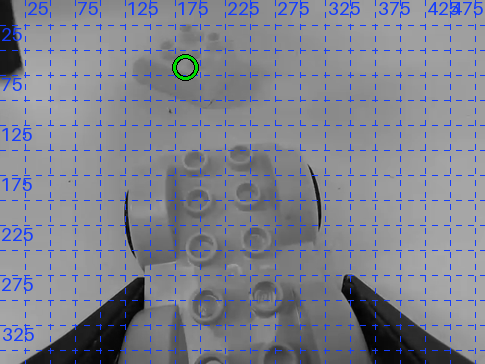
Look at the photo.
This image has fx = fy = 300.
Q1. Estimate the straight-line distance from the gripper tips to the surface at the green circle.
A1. About 10.9 centimeters.

